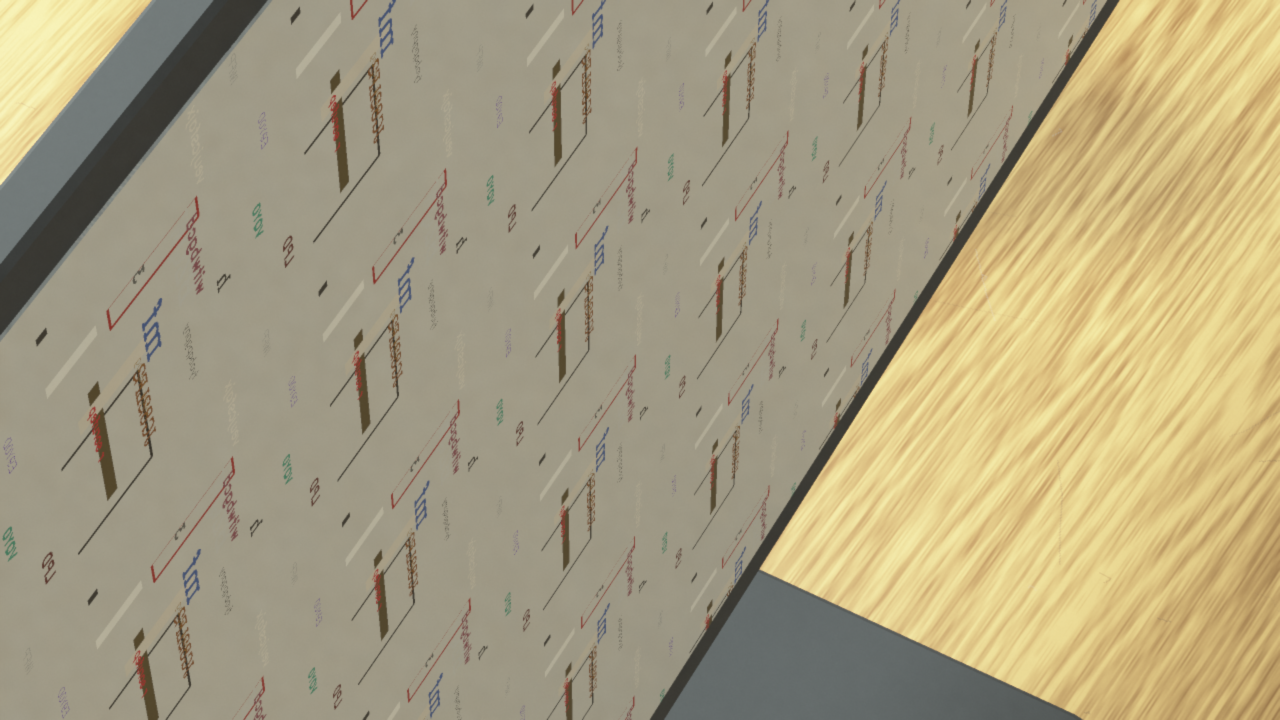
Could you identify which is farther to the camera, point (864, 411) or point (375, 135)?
point (864, 411)

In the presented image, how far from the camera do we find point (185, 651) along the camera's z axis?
0.557 metres

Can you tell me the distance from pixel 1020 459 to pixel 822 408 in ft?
0.534

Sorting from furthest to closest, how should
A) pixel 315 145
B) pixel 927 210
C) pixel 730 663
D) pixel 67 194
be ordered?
pixel 730 663 → pixel 927 210 → pixel 315 145 → pixel 67 194

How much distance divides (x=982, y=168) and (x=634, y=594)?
0.533 feet

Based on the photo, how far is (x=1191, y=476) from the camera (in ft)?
3.211

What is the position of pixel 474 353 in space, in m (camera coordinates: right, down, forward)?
(-0.025, -0.001, 0.616)

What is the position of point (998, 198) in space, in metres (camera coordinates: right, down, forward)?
(0.092, -0.041, 1.029)

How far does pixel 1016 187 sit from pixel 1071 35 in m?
0.137

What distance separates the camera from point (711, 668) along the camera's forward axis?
0.935 meters

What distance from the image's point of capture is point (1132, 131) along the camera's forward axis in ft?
3.418

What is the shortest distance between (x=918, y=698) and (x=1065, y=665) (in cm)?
4.0

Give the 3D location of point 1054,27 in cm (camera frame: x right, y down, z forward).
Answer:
(9.0, -7.3, 87.9)

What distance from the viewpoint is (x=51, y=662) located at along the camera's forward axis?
1.691 feet

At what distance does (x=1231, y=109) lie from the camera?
1.046m

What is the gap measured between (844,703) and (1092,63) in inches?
8.41

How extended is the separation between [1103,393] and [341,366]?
0.454m

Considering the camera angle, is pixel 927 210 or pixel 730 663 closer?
pixel 927 210

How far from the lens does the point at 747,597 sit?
3.104 ft

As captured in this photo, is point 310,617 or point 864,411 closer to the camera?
point 310,617

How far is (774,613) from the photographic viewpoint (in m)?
0.943

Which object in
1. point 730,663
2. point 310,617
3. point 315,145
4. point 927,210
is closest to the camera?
point 315,145

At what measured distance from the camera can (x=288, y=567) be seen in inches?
22.85
